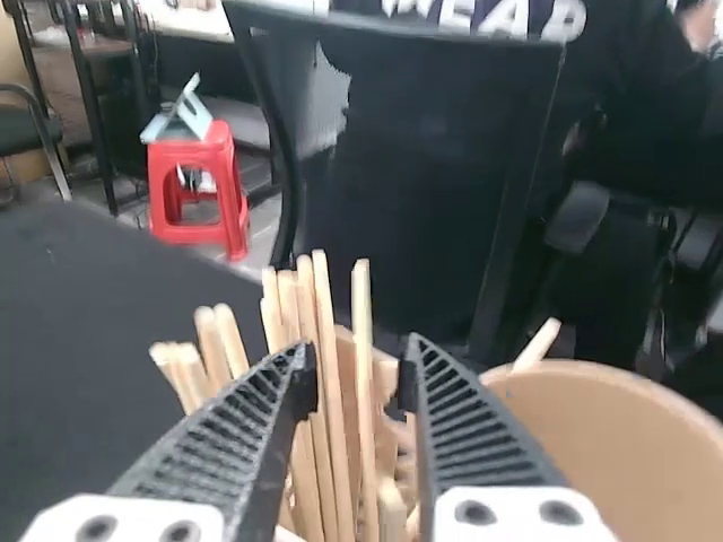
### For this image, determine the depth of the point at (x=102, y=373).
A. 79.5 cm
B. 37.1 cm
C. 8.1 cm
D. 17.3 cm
B

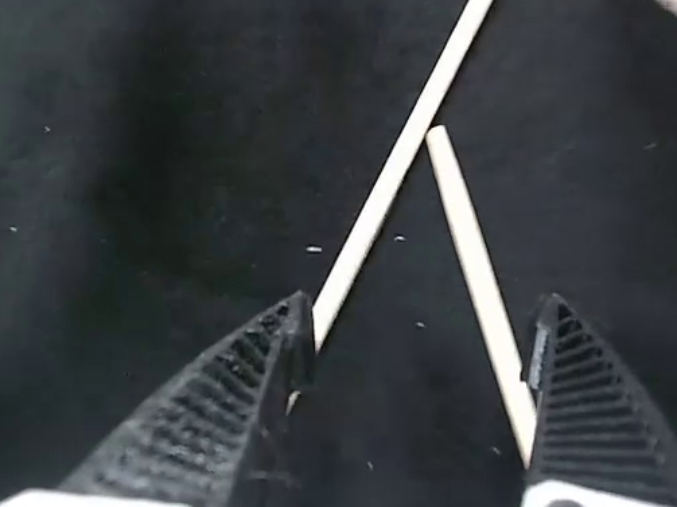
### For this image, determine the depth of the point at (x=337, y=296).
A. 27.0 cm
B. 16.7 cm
B

